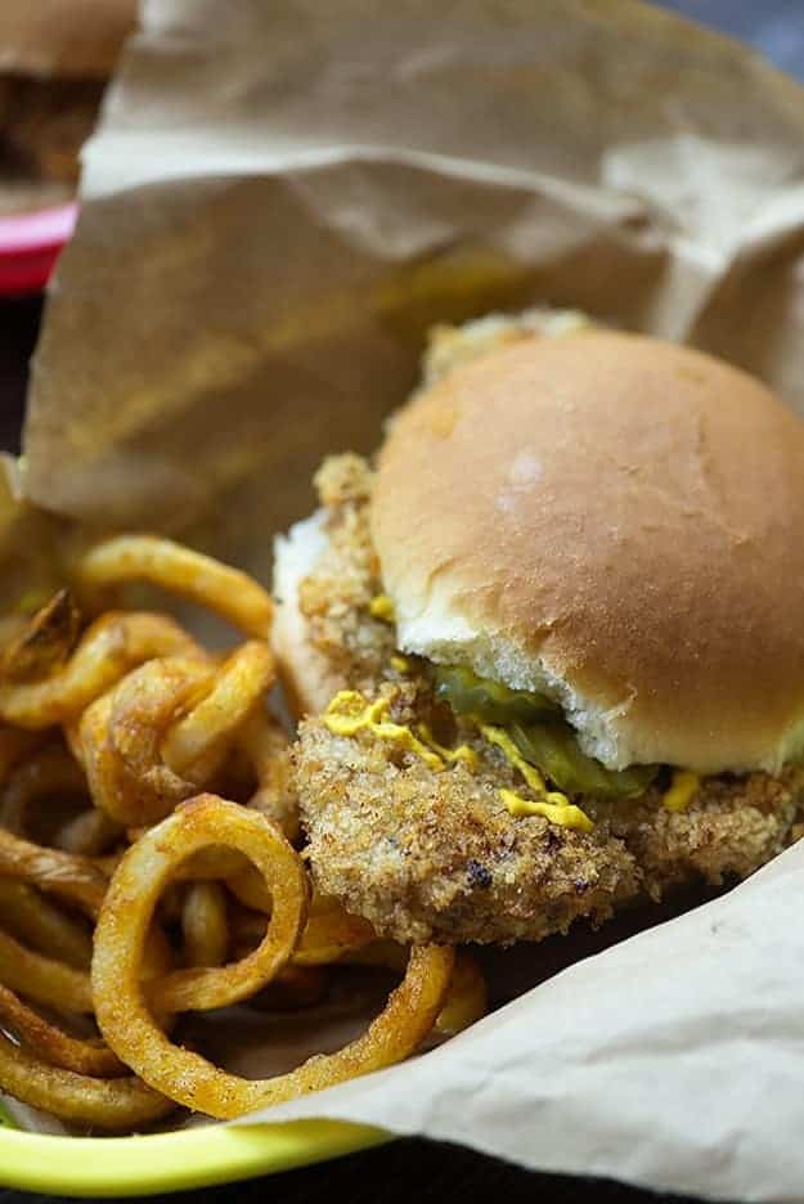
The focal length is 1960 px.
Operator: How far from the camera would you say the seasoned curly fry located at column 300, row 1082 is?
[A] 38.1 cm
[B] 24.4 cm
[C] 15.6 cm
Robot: A
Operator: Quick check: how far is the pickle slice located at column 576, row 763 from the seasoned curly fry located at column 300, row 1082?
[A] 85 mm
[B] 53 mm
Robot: A
